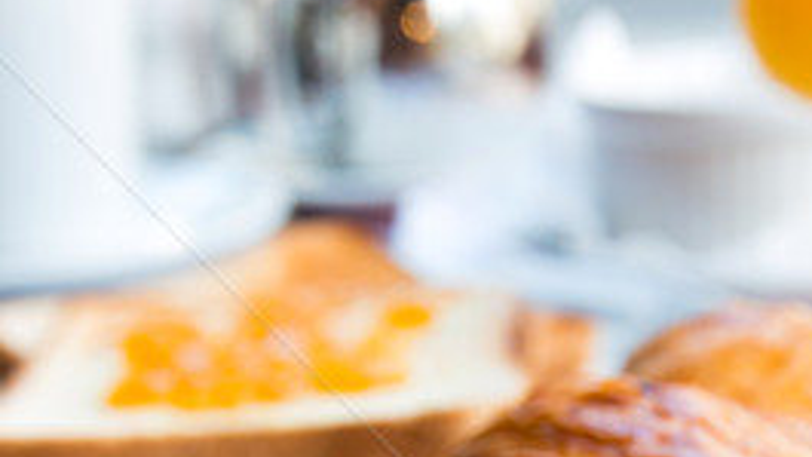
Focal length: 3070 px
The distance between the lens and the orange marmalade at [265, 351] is 66 cm.
